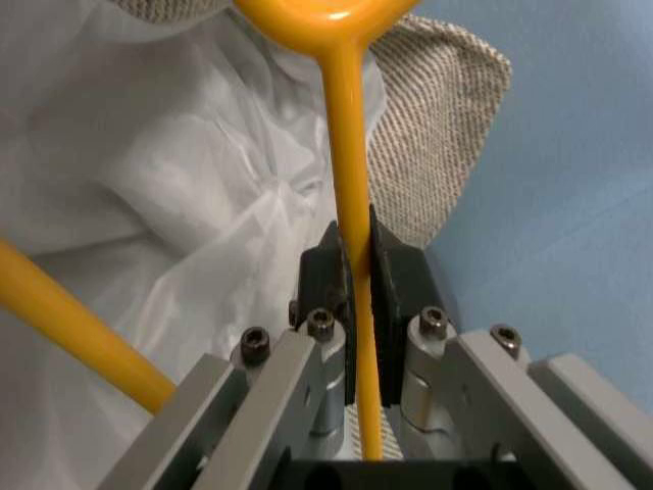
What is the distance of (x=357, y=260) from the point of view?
122 millimetres

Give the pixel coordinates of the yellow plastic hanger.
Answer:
(352,204)
